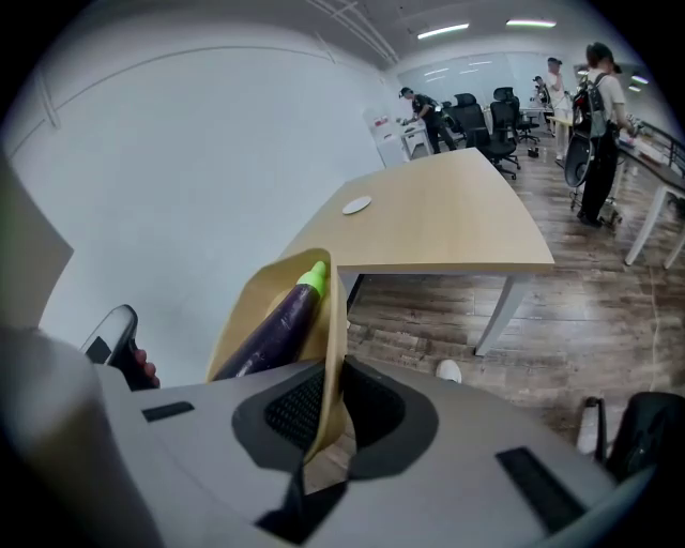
Question: Between the spot at pixel column 214, row 181 and the spot at pixel column 354, row 332, which is at greater depth?
A) the spot at pixel column 214, row 181
B) the spot at pixel column 354, row 332
Answer: B)

Question: How far back from the lens is the spot at pixel column 360, row 283?
A) 492 millimetres
B) 290 millimetres
C) 836 millimetres
D) 1420 millimetres
Answer: D)

Question: What's the camera depth reading for the spot at pixel column 382, row 310?
A) 577 millimetres
B) 1139 millimetres
Answer: B)

Question: Order the spot at pixel column 258, row 163 and the spot at pixel column 441, row 268 by distance to the camera: which is closest?
A) the spot at pixel column 441, row 268
B) the spot at pixel column 258, row 163
Answer: A)

Question: From this vantage point, how far off is the spot at pixel column 209, row 252?
A) 285 millimetres
B) 547 millimetres
Answer: B)

